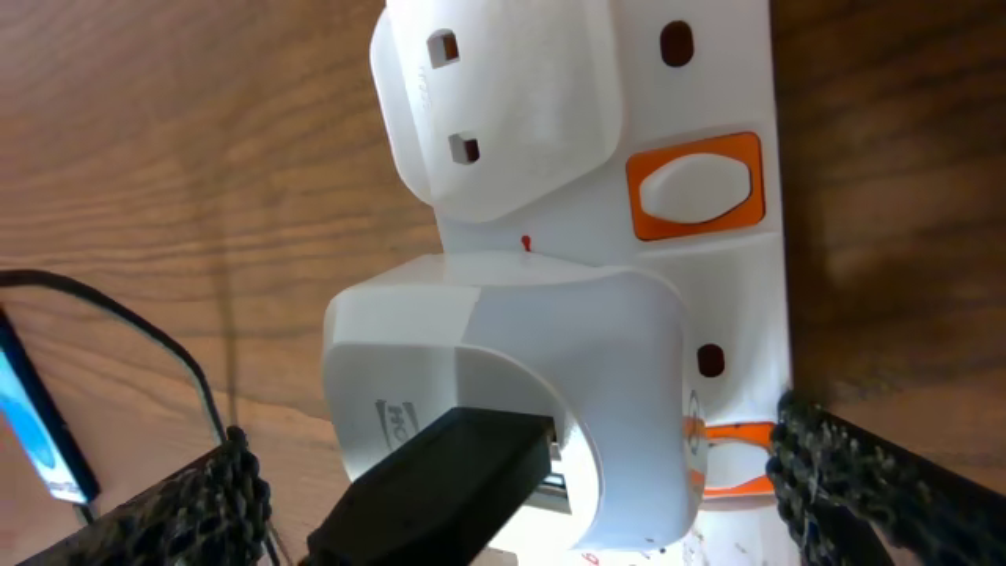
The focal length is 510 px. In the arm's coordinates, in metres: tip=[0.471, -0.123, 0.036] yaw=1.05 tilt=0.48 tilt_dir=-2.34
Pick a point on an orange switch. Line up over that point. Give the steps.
Orange switch: pixel (736, 456)
Where the gripper would land: (579, 363)
Offset right in the picture ≈ 0.039 m
Offset up in the picture ≈ 0.000 m
Picture right, in the arm's axes = (cos(yaw), sin(yaw)) = (cos(1.05), sin(1.05)) = (0.498, 0.867)
Picture up, in the arm's axes = (-sin(yaw), cos(yaw)) = (-0.867, 0.498)
Move = offset right × picture right + offset up × picture up = 0.039 × (0.498, 0.867) + 0.000 × (-0.867, 0.498) = (0.019, 0.034) m
Target = tip + move = (0.471, -0.123) + (0.019, 0.034) = (0.490, -0.089) m
Distance to move = √(0.019² + 0.034²) = 0.039 m
Lined up already (within 0.02 m)? 0.039 ≥ 0.02, so no
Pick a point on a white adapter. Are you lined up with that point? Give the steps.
White adapter: pixel (503, 392)
Where the gripper would land: (579, 363)
Offset right in the picture ≈ 0.008 m (measured in the arm's xy plane; from this camera angle, the point appears left of the landing spot)
Offset up in the picture ≈ 0.025 m (measured in the arm's xy plane; from this camera angle, the point appears below the landing spot)
Picture right, in the arm's axes = (cos(yaw), sin(yaw)) = (cos(1.05), sin(1.05)) = (0.498, 0.867)
Picture up, in the arm's axes = (-sin(yaw), cos(yaw)) = (-0.867, 0.498)
Move = offset right × picture right + offset up × picture up = 0.008 × (0.498, 0.867) + 0.025 × (-0.867, 0.498) = (-0.018, 0.019) m
Target = tip + move = (0.471, -0.123) + (-0.018, 0.019) = (0.453, -0.104) m
Distance to move = √((-0.018)² + 0.019²) = 0.026 m
Lined up (within 0.02 m)? 0.026 ≥ 0.02, so no
